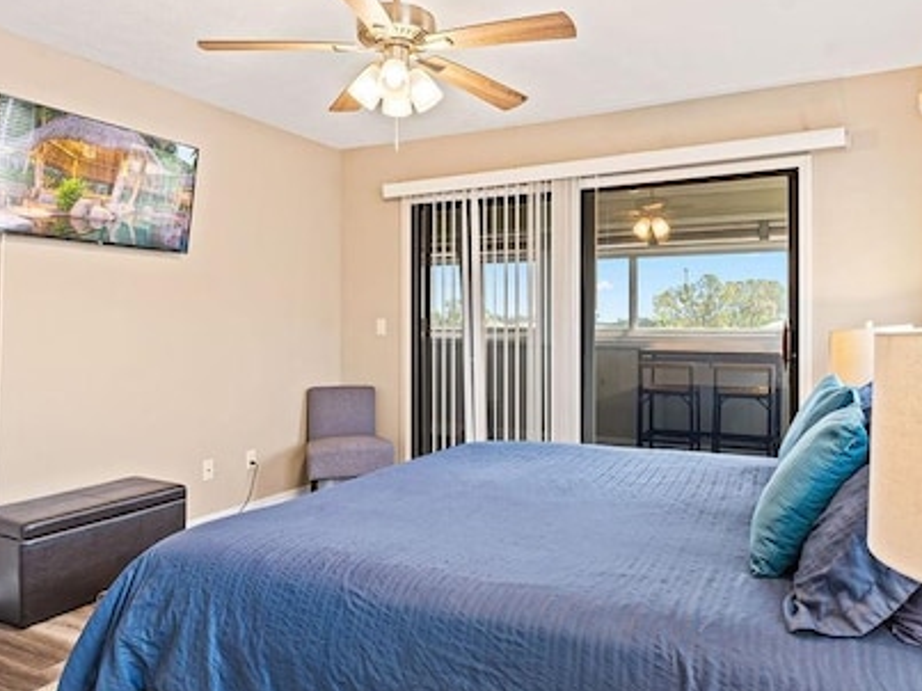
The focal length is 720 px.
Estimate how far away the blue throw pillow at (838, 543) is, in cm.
133.9
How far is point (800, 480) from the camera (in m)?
1.573
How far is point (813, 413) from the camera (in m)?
2.227
